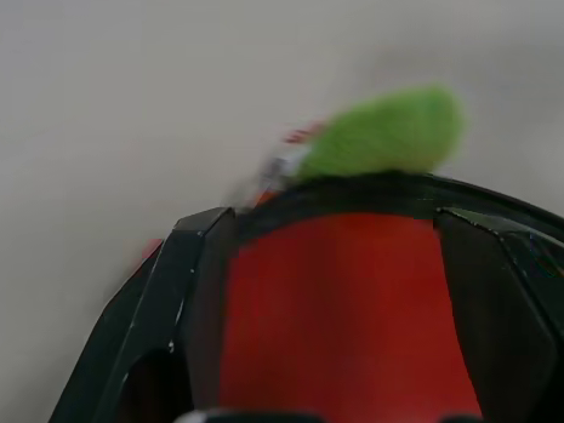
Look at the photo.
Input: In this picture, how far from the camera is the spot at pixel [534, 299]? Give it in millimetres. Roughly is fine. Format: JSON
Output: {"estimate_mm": 66}
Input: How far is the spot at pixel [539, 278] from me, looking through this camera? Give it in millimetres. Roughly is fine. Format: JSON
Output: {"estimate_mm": 70}
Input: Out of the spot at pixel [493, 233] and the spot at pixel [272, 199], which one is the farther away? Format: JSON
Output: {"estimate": "spot at pixel [272, 199]"}
